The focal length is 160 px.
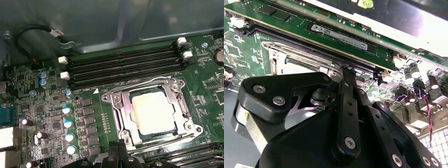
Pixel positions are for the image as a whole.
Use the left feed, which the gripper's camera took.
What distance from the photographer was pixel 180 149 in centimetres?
16.7

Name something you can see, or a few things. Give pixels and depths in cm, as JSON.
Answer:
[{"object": "green circuit board", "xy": [51, 120], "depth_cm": 17.3}, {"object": "pale silvery-beige square cpu", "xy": [153, 112], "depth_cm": 17.4}, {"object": "silvery metal cpu cover", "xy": [120, 108], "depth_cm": 17.7}]

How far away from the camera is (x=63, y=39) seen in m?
0.178

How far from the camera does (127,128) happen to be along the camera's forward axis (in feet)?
0.554

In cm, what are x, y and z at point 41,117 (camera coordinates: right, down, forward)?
(-7.8, 3.7, 17.4)

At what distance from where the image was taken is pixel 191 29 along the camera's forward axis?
0.691ft

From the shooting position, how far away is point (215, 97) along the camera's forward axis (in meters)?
0.193

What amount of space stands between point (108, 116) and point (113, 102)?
0.052ft

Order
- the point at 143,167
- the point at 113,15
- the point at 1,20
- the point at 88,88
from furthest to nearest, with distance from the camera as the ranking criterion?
1. the point at 88,88
2. the point at 113,15
3. the point at 1,20
4. the point at 143,167

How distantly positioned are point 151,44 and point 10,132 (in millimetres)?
189

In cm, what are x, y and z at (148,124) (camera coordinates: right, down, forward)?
(3.9, 4.3, 16.9)

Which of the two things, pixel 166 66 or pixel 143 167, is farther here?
pixel 166 66

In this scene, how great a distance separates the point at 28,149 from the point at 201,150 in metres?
0.181

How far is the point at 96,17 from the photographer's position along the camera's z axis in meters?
0.159

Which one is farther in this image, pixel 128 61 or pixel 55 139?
pixel 128 61

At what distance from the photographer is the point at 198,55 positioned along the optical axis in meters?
0.214

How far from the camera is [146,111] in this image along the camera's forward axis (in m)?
0.174

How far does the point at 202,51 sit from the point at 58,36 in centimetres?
18.5
